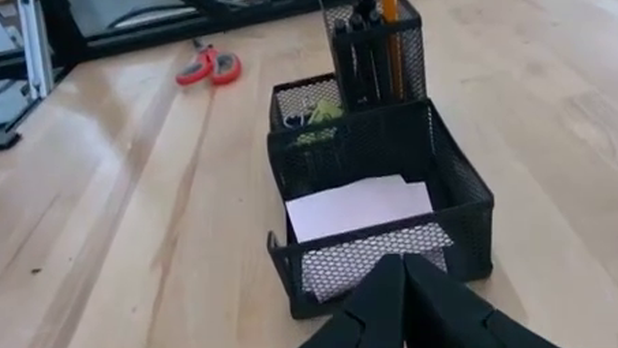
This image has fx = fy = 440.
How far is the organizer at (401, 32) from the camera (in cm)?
24.4
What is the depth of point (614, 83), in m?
0.344
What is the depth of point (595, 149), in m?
0.287
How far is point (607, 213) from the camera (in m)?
0.243
